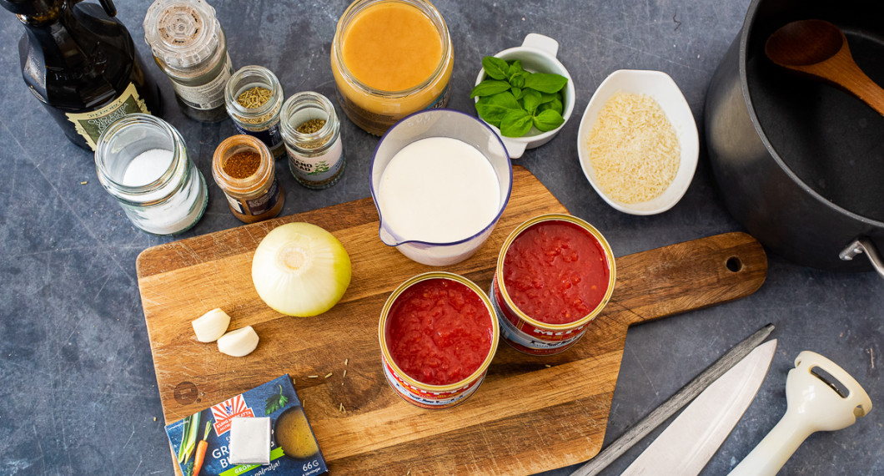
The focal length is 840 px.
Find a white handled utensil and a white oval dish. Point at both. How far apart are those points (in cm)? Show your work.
White handled utensil: at (807, 412), depth ≈ 59.9 cm
White oval dish: at (673, 113), depth ≈ 64.6 cm
Gap in the image plane ≈ 23.5 cm
Depth gap = 64.6 - 59.9 = 4.7 cm
Total distance = √(gap in the image plane² + depth gap²) = √(23.5² + 4.7²) = 24.0 cm
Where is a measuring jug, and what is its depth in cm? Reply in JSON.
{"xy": [449, 130], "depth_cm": 59.7}
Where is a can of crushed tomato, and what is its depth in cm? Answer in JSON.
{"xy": [550, 283], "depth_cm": 54.9}
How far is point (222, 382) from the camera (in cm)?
58.5
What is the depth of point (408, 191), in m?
0.587
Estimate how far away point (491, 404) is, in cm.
58.7
